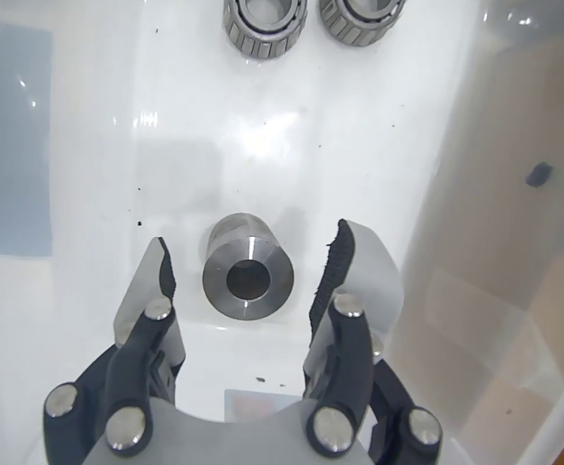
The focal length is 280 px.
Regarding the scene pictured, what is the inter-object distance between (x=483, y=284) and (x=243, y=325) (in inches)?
5.05

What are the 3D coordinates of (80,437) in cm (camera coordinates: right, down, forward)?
(-4.8, 4.9, 5.6)

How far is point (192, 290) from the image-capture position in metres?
0.160

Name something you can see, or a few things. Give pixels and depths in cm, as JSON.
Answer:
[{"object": "smooth steel bushing", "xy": [248, 281], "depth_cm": 11.4}, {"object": "bin floor", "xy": [287, 147], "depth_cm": 15.0}]

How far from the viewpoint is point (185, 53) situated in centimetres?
12.9

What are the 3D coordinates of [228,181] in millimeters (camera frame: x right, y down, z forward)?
(-30, -28, 149)

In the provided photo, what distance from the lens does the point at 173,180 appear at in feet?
0.468

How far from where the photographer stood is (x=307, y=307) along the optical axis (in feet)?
0.585

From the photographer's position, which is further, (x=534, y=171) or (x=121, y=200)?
(x=121, y=200)

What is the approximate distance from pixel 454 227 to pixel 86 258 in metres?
0.205

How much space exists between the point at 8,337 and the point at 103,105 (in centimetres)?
16.1

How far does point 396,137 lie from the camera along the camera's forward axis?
159 millimetres

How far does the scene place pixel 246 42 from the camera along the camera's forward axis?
0.405ft

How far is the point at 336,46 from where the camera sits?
0.464ft

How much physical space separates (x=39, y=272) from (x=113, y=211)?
6.2 cm

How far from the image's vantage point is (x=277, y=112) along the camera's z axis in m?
0.144

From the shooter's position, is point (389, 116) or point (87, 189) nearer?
point (87, 189)
